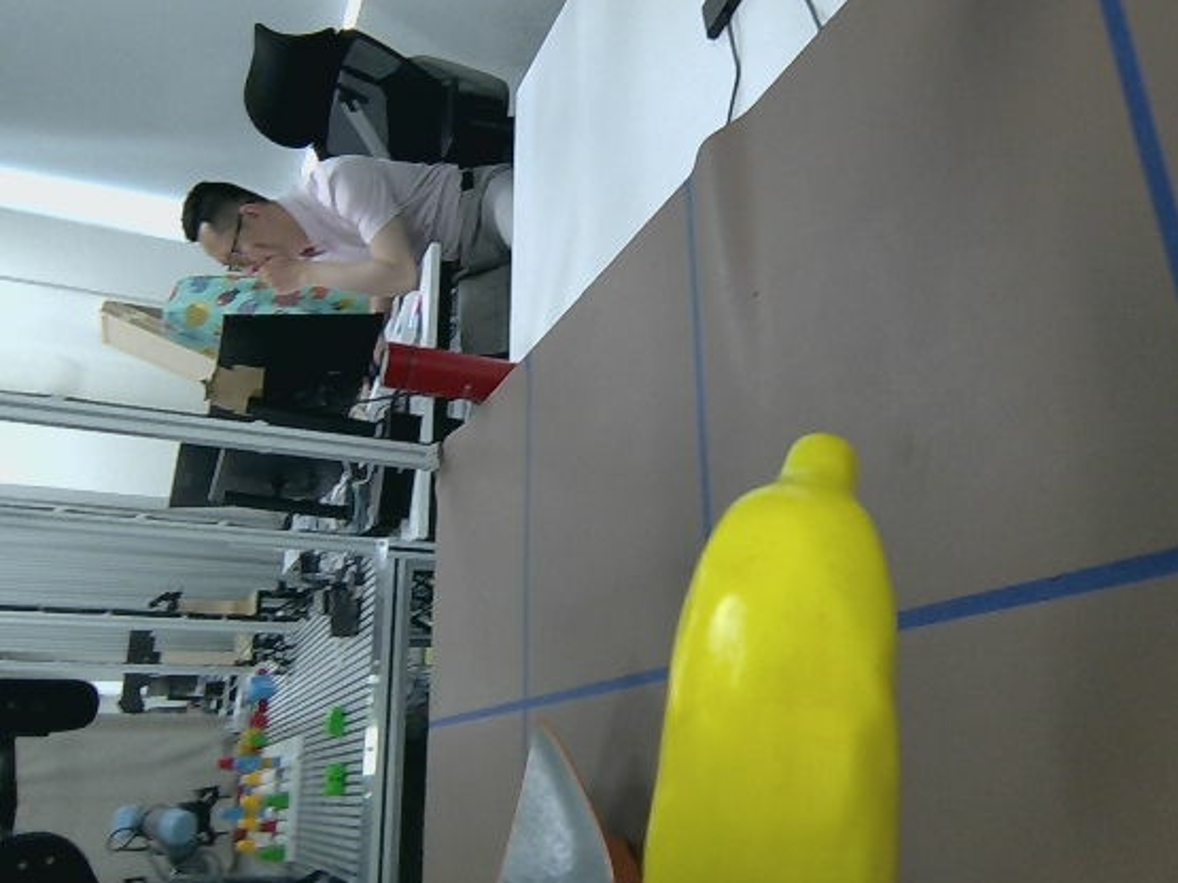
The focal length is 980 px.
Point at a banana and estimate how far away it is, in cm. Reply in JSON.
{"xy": [771, 835], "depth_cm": 12.8}
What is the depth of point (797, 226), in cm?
66.2
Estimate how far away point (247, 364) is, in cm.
211.1
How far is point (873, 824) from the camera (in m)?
0.133
